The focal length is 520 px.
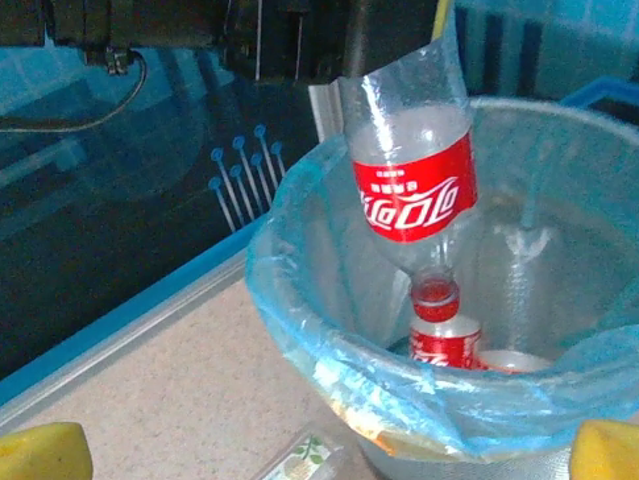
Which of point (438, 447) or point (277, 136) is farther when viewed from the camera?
point (277, 136)

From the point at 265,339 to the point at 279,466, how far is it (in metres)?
0.201

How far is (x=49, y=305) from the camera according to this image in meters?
0.671

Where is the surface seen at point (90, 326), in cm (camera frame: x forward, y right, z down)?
(71.9, -32.2, 12.2)

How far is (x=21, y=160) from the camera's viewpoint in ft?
1.868

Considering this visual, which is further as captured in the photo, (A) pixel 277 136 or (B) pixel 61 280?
(A) pixel 277 136

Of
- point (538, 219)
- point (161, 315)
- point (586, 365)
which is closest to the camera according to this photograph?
point (586, 365)

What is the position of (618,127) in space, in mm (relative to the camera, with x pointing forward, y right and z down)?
(359, 209, -78)

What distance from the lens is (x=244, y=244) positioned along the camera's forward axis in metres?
0.808

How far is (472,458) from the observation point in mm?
286

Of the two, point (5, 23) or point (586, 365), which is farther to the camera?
point (586, 365)

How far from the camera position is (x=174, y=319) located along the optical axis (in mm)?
691

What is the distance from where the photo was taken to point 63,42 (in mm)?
161

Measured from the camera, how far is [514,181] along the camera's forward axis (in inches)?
17.03

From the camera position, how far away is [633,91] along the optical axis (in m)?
0.439

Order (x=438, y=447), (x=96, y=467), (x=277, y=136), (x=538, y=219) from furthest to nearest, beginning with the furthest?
(x=277, y=136) > (x=96, y=467) > (x=538, y=219) > (x=438, y=447)

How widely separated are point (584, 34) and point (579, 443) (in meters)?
0.455

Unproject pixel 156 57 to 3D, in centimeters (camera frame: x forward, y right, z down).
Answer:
(61.0, -19.2, -21.4)

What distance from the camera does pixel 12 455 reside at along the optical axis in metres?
0.075

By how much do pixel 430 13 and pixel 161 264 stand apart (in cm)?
64.0

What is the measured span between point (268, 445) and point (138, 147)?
390mm

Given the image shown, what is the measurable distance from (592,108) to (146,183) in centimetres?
52.1

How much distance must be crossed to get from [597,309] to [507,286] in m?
0.085
